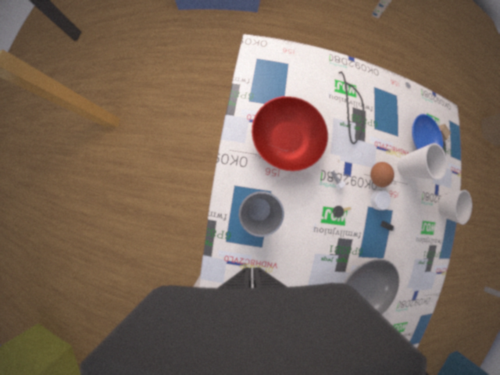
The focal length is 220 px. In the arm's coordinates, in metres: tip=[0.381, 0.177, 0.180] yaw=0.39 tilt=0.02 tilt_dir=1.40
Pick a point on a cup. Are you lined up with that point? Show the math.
Cup: pixel (261, 213)
Going straight down, the gripper lands at: (250, 225)
Error right in the image ~ 0.024 m
Error up in the image ~ 0.014 m
Image right, in the arm's axes = (cos(yaw), sin(yaw)) = (cos(0.39), sin(0.39)) = (0.925, 0.380)
Image up, in the arm's axes = (-sin(yaw), cos(yaw)) = (-0.380, 0.925)
Move = error right * image right + error up * image up = 0.024 * (0.925, 0.380) + 0.014 * (-0.380, 0.925) = (0.017, 0.022) m
Target = tip + move = (0.381, 0.177) + (0.017, 0.022) = (0.398, 0.199) m
Distance to move = sqrt(0.017**2 + 0.022**2) = 0.028 m
Lined up (within 0.02 m)? 0.028 >= 0.02, so no
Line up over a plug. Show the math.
Plug: pixel (387, 226)
Going straight down, the gripper lands at: (250, 225)
Error right in the image ~ 0.321 m
Error up in the image ~ -0.029 m
Image right, in the arm's axes = (cos(yaw), sin(yaw)) = (cos(0.39), sin(0.39)) = (0.925, 0.380)
Image up, in the arm's axes = (-sin(yaw), cos(yaw)) = (-0.380, 0.925)
Move = error right * image right + error up * image up = 0.321 * (0.925, 0.380) + (-0.029) * (-0.380, 0.925) = (0.308, 0.095) m
Target = tip + move = (0.381, 0.177) + (0.308, 0.095) = (0.689, 0.272) m
Distance to move = sqrt(0.308**2 + 0.095**2) = 0.322 m
Already lined up (within 0.02 m)? 0.322 >= 0.02, so no
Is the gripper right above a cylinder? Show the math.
Cylinder: pixel (380, 200)
Going straight down, the gripper lands at: (250, 225)
Error right in the image ~ 0.288 m
Error up in the image ~ 0.033 m
Image right, in the arm's axes = (cos(yaw), sin(yaw)) = (cos(0.39), sin(0.39)) = (0.925, 0.380)
Image up, in the arm's axes = (-sin(yaw), cos(yaw)) = (-0.380, 0.925)
Move = error right * image right + error up * image up = 0.288 * (0.925, 0.380) + 0.033 * (-0.380, 0.925) = (0.254, 0.140) m
Target = tip + move = (0.381, 0.177) + (0.254, 0.140) = (0.635, 0.317) m
Distance to move = sqrt(0.254**2 + 0.140**2) = 0.290 m
Lined up (within 0.02 m)? 0.290 >= 0.02, so no
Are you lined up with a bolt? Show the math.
Bolt: pixel (337, 180)
Going straight down, the gripper lands at: (250, 225)
Error right in the image ~ 0.186 m
Error up in the image ~ 0.078 m
Image right, in the arm's axes = (cos(yaw), sin(yaw)) = (cos(0.39), sin(0.39)) = (0.925, 0.380)
Image up, in the arm's axes = (-sin(yaw), cos(yaw)) = (-0.380, 0.925)
Move = error right * image right + error up * image up = 0.186 * (0.925, 0.380) + 0.078 * (-0.380, 0.925) = (0.142, 0.143) m
Target = tip + move = (0.381, 0.177) + (0.142, 0.143) = (0.523, 0.320) m
Distance to move = sqrt(0.142**2 + 0.143**2) = 0.202 m
Lined up (within 0.02 m)? 0.202 >= 0.02, so no
